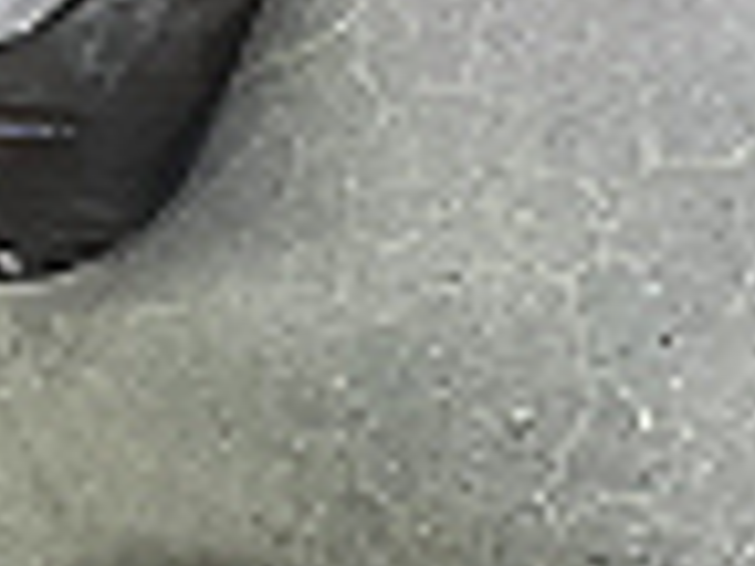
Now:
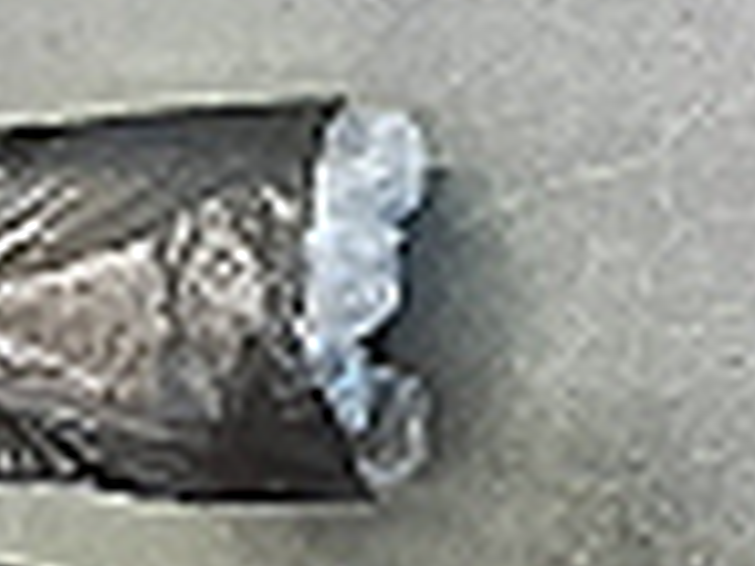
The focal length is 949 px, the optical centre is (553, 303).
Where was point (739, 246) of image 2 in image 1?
[448, 129]
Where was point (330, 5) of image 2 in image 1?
out of view
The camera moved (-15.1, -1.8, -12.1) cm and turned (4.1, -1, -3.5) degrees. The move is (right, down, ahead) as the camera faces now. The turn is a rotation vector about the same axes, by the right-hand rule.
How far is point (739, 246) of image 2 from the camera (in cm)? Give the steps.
Same point in image 1: (448, 129)
Lens distortion: small
Without the rotation = (448, 129) rotated by (-4.1, 1, 3.5) degrees = (474, 193)
Parallax in x = 474 - 739 = -265 px
Pixels from centre = 474 - 553 = -79 px
Depth = (focal length × move right - pixels from centre × move ahead) / parallax = (949 × (-15.1) - (-79) × (-12.1)) / (-265) = (-14329.9 - 955.9) / (-265) = -15285.8 / (-265) = 57.7 cm
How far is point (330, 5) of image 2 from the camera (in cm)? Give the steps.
Same point in image 1: out of view, so can't triangulate
Depth ≈ 79.2 cm
